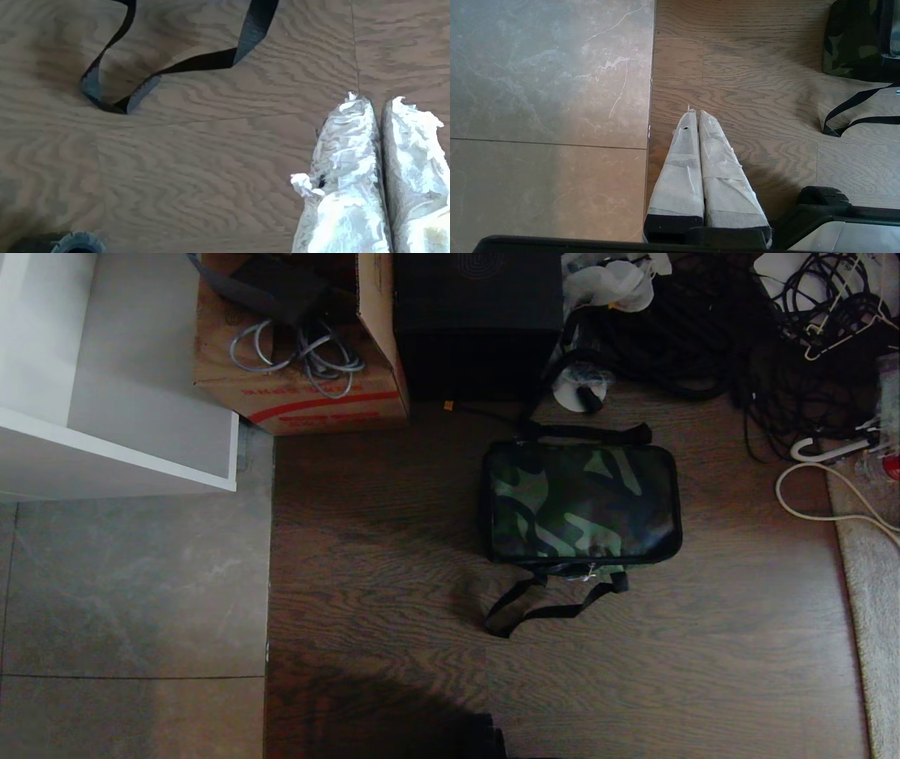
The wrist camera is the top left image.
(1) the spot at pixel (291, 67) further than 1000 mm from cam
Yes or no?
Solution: no
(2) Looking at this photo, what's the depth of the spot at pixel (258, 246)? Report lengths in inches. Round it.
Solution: It's 23 in away.
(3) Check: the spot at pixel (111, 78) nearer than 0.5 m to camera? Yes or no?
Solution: no
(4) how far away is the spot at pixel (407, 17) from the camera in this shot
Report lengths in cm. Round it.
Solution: It's 53 cm away.
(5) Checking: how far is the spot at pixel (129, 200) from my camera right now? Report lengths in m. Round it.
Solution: It's roughly 0.63 m from the lens.
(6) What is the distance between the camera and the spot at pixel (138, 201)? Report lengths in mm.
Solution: About 623 mm from the camera.
